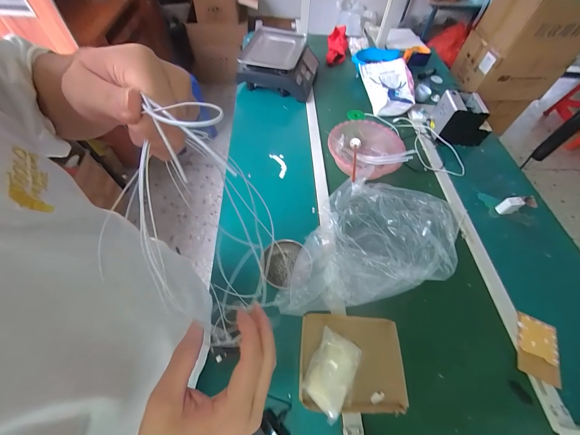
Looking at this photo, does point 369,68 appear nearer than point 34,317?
No

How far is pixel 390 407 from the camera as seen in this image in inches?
20.07

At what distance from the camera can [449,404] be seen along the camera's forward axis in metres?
0.54

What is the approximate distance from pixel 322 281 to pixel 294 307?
0.09m

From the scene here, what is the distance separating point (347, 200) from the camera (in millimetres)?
814

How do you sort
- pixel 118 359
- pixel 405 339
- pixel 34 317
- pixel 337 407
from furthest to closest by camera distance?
pixel 405 339 → pixel 337 407 → pixel 118 359 → pixel 34 317

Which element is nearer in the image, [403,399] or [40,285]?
[40,285]

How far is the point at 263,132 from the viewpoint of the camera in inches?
48.53

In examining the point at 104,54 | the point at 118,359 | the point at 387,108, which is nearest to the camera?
the point at 104,54

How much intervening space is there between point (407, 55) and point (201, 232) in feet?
5.14

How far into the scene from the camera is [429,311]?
2.148 feet

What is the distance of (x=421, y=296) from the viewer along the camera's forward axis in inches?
26.29

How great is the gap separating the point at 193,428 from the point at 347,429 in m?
0.47

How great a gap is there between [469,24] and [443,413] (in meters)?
2.74

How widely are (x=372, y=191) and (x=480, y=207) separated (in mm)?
376

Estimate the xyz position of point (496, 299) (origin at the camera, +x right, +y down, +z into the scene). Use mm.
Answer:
(557, 221, 676)

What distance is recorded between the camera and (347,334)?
60.5 centimetres

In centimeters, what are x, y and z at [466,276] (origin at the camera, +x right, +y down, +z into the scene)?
(49.9, 16.6, 70.7)

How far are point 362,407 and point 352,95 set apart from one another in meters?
1.19

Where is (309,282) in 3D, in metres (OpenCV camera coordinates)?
(0.045, 0.148, 0.567)

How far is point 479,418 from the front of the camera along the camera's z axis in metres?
0.53

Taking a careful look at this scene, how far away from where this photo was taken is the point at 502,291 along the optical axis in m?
0.68
